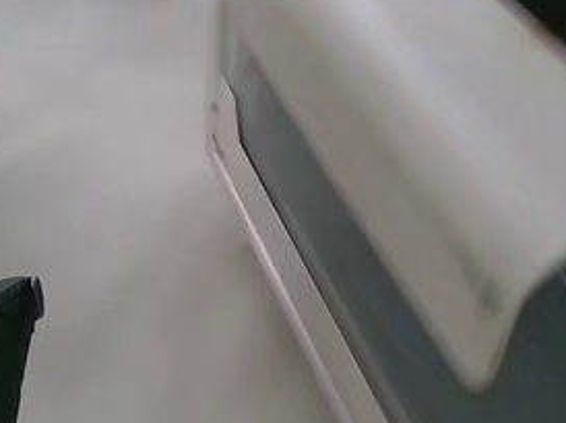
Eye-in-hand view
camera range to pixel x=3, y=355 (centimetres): 8.7
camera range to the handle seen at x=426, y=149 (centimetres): 8.5
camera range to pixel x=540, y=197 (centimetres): 7.7
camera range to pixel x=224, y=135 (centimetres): 25.3
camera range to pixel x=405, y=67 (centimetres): 9.1
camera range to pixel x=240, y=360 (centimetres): 25.0
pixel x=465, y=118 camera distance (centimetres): 8.5
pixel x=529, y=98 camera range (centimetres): 8.6
